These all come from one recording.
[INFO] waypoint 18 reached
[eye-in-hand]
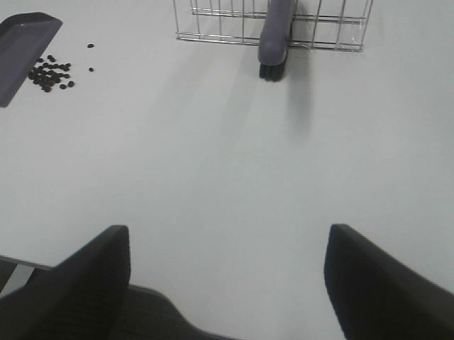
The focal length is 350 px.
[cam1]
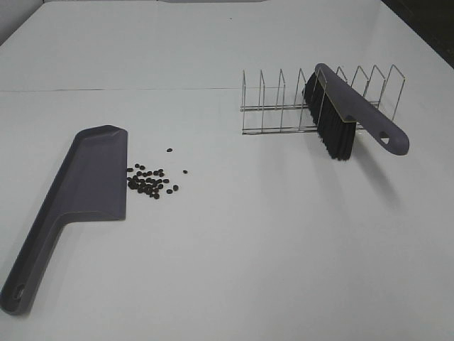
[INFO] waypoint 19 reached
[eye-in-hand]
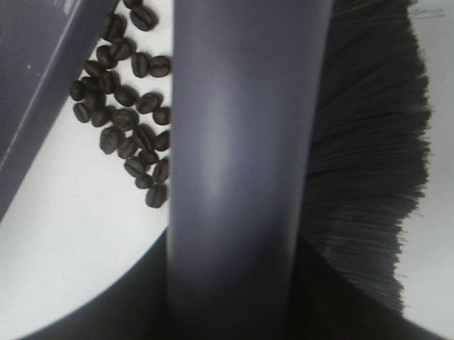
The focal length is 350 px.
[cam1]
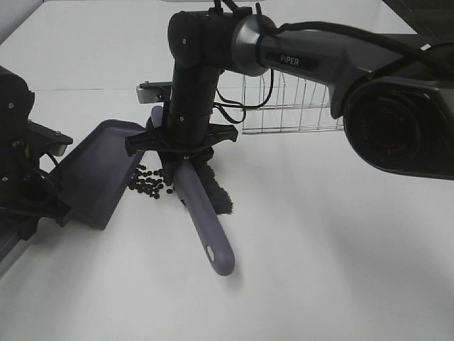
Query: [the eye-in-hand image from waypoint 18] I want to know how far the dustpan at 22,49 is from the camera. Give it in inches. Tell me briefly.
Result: Roughly 23.3in.
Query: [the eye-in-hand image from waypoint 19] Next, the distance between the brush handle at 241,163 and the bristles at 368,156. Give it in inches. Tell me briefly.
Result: approx 2.8in
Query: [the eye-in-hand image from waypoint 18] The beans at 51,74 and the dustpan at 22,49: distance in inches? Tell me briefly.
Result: About 3.8in.
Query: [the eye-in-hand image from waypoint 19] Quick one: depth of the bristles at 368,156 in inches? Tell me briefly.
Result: 5.1in from the camera.
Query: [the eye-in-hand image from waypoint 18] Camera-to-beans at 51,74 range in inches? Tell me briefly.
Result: Close to 21.5in.
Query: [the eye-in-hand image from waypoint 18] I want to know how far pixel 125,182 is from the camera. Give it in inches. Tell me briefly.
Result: Close to 16.5in.
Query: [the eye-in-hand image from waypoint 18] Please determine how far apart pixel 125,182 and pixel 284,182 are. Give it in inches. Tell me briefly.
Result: ~7.3in
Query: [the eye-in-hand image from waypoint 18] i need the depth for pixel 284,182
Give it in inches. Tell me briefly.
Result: I'd say 15.9in.
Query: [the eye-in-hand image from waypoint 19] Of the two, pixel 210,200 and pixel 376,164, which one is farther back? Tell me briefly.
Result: The more distant is pixel 376,164.
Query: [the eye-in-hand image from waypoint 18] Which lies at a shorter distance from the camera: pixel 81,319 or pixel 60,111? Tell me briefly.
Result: The nearer one is pixel 81,319.
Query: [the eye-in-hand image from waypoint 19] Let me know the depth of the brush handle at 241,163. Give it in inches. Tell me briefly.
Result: The brush handle at 241,163 sits about 3.0in away.
